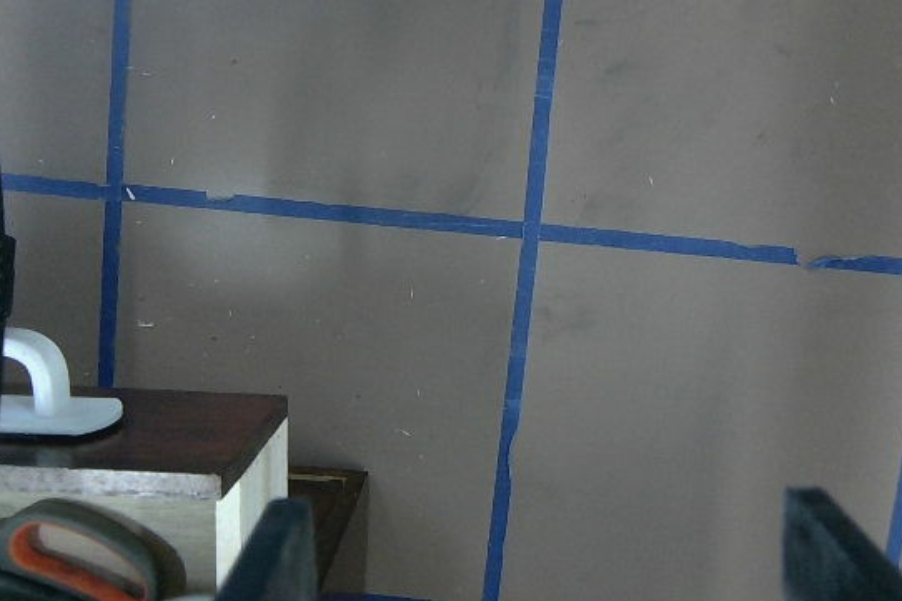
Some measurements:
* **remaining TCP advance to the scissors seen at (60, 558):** 11.6 cm.
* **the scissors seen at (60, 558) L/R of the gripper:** Left.
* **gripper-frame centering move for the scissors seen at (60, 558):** 17.0 cm to the left, 7.7 cm down.
